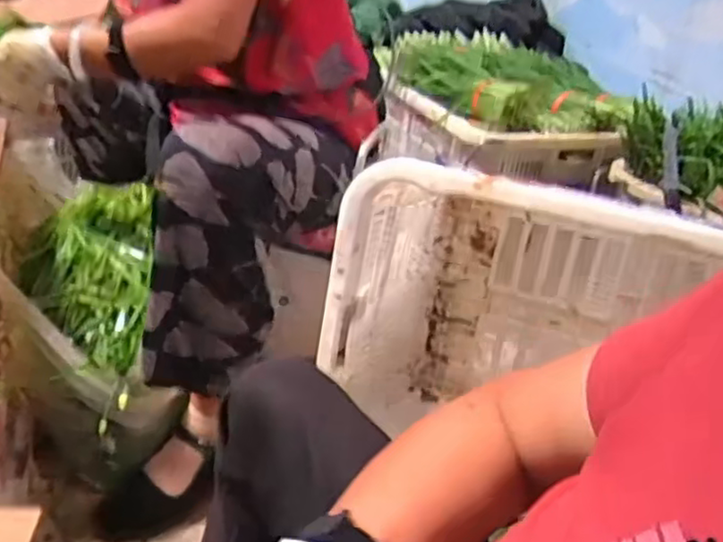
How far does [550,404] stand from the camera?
1.306 ft

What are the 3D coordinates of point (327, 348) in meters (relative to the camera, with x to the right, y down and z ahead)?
(-0.041, 0.093, 0.831)

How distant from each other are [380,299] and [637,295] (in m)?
0.412

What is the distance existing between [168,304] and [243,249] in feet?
0.332

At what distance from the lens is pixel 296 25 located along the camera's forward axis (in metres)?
0.970

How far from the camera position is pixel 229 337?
815 millimetres

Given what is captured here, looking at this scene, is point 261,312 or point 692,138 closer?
point 261,312

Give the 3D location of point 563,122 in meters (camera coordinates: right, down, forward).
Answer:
(0.411, -0.304, 1.414)

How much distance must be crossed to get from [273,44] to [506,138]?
55.8cm

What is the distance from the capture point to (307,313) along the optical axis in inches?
44.69

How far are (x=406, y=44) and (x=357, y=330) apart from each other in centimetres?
114.0

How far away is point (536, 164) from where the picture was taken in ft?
4.577

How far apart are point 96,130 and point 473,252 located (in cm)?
66.5

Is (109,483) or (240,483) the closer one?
(240,483)

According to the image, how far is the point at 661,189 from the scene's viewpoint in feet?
3.759

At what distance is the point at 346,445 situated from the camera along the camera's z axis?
0.523 meters

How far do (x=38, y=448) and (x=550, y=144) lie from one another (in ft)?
3.431

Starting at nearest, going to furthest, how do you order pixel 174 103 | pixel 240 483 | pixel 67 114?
pixel 240 483 < pixel 174 103 < pixel 67 114

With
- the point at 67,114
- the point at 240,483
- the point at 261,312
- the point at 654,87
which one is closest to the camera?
the point at 240,483

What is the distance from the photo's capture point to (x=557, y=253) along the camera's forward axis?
1.072 m

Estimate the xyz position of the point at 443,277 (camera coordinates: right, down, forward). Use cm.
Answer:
(13.4, 1.1, 113.9)

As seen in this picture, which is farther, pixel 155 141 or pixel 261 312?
pixel 155 141

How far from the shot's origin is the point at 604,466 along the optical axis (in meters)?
0.281
